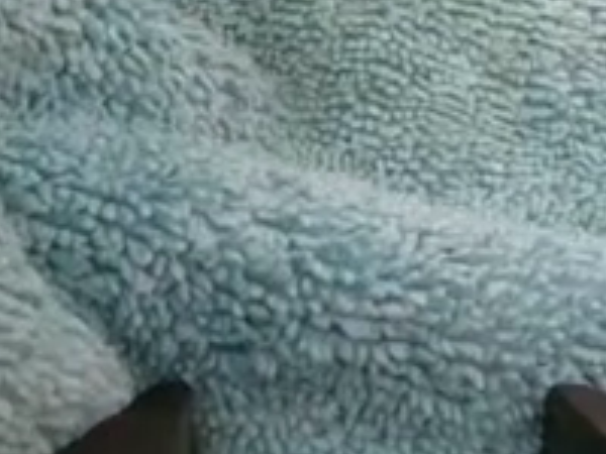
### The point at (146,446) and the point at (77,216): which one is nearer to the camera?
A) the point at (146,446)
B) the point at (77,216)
A) the point at (146,446)

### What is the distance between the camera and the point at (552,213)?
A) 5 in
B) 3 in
A) 5 in

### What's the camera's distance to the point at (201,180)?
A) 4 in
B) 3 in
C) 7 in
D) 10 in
A) 4 in

